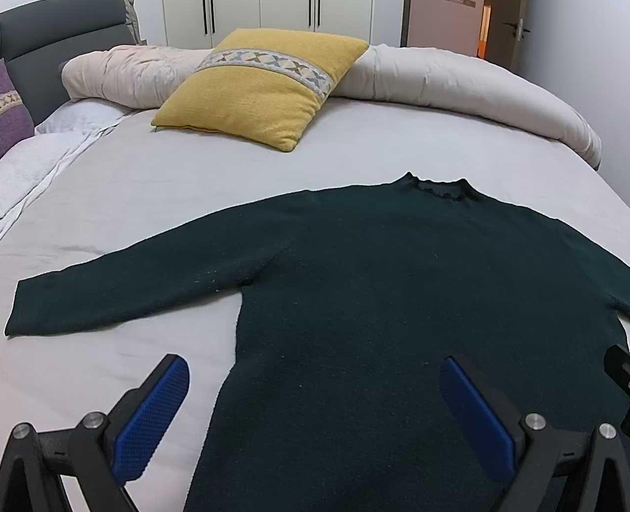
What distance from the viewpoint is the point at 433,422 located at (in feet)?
0.56

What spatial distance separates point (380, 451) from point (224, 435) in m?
0.11

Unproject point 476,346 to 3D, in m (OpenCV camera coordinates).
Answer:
(0.132, 0.073, 0.214)

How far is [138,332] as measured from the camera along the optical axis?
26.0 centimetres

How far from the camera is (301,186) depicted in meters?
0.45

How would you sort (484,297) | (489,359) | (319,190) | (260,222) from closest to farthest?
1. (489,359)
2. (484,297)
3. (260,222)
4. (319,190)

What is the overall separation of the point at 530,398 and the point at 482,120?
2.627ft

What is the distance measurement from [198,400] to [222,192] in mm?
313

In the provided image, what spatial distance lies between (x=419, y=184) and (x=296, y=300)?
11.67 inches

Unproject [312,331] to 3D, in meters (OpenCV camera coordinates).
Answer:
(-0.002, 0.058, 0.227)

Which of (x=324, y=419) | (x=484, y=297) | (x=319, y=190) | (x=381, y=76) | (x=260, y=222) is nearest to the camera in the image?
(x=324, y=419)

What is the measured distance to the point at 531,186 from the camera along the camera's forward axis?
1.539 ft

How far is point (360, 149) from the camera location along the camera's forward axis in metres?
0.54

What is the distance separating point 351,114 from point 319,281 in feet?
1.85

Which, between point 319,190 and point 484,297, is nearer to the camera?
point 484,297

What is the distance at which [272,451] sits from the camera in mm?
168

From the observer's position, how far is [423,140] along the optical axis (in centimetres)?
58.3

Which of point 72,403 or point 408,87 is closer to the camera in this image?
point 72,403

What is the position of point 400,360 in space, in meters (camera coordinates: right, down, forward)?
(0.063, 0.077, 0.206)

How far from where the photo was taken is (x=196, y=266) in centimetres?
30.5

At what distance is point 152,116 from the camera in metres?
0.76

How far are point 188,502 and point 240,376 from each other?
0.354ft

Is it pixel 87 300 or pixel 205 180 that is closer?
pixel 87 300
